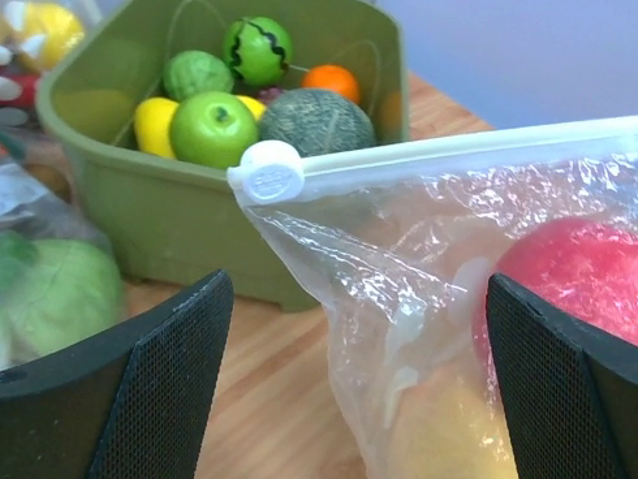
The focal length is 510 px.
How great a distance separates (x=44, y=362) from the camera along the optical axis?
0.292ft

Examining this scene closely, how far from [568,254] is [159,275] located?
0.36 m

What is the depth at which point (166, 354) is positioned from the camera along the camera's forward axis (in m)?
0.11

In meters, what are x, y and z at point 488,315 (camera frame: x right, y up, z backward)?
(0.052, -0.023, -0.151)

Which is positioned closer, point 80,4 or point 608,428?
point 608,428

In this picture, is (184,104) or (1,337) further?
(184,104)

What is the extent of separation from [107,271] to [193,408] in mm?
275

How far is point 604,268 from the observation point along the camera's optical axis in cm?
15.8

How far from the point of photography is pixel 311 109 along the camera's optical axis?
1.517 feet

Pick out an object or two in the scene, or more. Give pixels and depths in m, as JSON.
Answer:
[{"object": "white slider", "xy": [268, 178], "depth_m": 0.130}]

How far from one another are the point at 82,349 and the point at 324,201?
0.07 metres

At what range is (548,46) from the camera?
735 millimetres

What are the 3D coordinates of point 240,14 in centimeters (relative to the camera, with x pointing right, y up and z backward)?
(-9.7, 27.8, -62.6)

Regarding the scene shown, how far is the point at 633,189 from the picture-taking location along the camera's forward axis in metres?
0.15

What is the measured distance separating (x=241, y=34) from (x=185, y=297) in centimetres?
51.9

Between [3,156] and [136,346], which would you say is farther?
[3,156]

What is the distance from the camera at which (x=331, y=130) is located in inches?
18.08

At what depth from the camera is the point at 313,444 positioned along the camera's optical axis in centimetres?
39.7
